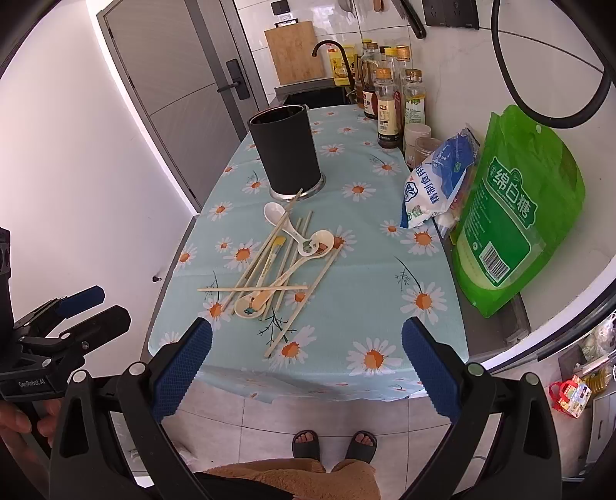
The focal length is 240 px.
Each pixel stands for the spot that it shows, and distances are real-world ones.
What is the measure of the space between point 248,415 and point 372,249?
1.108 metres

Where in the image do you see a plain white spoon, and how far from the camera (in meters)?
[274, 212], 0.417 meters

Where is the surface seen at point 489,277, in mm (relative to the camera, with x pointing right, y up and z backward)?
(211, -25, -209)

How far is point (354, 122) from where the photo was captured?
25.25 inches

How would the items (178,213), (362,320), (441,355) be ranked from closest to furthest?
(441,355), (362,320), (178,213)

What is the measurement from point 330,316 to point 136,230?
1629mm

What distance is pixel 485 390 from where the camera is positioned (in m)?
0.050

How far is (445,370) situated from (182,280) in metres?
0.421

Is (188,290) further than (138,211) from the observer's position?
No

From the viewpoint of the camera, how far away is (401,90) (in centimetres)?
38.4

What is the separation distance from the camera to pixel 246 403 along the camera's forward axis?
3.342 ft

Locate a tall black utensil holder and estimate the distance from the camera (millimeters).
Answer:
(285,148), 369 millimeters

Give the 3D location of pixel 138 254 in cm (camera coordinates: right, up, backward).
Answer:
(-117.5, 0.4, -136.3)

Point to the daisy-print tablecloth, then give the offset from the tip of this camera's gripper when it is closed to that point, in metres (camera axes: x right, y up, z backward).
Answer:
(358, 292), offset (0.068, -0.013, -0.173)

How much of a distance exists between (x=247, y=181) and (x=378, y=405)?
1.053 metres

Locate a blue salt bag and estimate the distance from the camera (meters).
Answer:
(439, 181), 0.309 meters

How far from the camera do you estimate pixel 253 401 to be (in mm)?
1021

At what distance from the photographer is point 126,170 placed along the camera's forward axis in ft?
3.960

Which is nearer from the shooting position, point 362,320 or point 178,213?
point 362,320

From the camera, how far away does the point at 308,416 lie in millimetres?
927

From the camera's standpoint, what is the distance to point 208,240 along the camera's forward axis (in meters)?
0.435

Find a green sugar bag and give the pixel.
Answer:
(520,208)

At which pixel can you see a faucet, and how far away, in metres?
(347, 63), 0.855 metres
